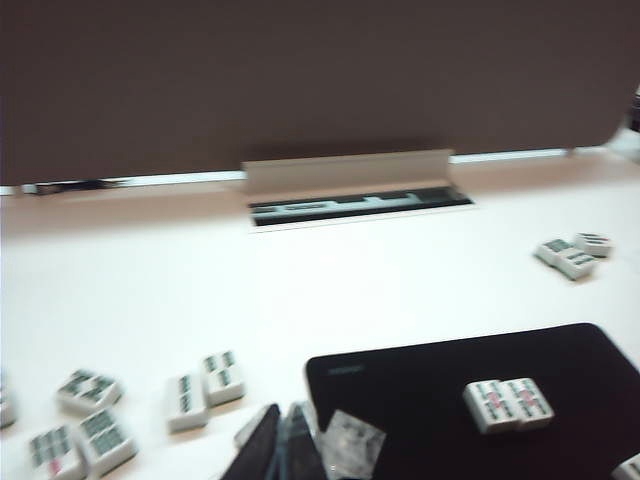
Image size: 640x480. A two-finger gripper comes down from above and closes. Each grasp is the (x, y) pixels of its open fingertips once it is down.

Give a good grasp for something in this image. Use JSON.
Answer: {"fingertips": [[194, 367], [220, 421]]}

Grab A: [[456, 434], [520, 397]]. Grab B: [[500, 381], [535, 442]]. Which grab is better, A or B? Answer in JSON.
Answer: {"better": "B", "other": "finger_hits_object"}

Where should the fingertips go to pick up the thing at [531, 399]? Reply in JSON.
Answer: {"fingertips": [[502, 375], [518, 450]]}

